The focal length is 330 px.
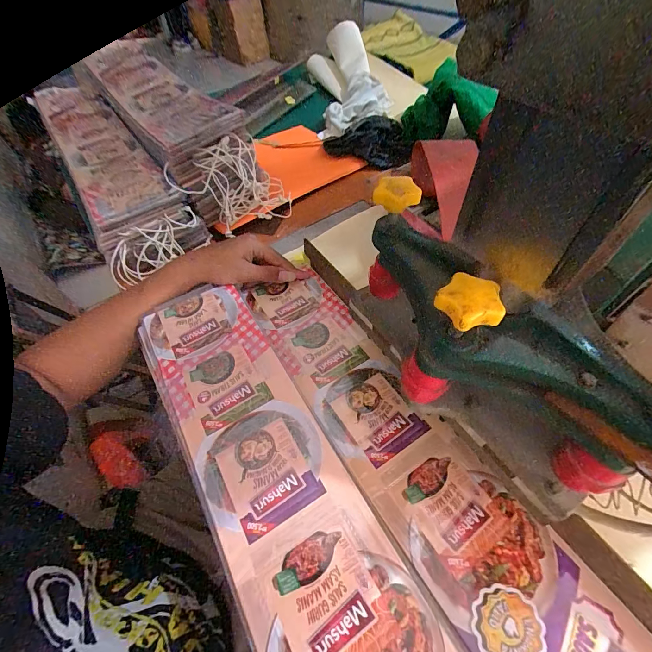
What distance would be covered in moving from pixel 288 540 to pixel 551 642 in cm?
22.0

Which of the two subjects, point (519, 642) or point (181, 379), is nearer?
point (519, 642)

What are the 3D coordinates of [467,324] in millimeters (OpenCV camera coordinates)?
(78, -1, 182)

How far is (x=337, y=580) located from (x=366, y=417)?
6.04 inches

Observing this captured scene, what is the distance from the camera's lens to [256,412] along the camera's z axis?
1.159 feet

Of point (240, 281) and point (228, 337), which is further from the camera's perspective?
point (240, 281)

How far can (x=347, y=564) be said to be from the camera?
0.268m

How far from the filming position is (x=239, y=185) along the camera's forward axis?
0.572 meters

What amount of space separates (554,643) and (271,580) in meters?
0.227

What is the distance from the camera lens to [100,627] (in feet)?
0.882

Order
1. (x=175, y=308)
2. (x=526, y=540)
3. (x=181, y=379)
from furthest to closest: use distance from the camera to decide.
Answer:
(x=175, y=308)
(x=181, y=379)
(x=526, y=540)

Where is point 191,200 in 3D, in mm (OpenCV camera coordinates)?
(-223, -208, 545)

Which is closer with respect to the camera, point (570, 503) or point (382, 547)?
point (570, 503)

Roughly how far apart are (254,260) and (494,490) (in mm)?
403

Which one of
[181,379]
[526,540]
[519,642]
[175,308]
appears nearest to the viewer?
[519,642]

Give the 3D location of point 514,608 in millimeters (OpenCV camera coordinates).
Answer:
(154, 232, 270)

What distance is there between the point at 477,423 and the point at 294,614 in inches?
8.15

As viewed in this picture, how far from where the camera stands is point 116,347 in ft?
1.465

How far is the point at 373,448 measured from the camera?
0.353m

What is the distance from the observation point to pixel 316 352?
0.430 meters

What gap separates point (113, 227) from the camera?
482 mm

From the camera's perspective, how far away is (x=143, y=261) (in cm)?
53.0
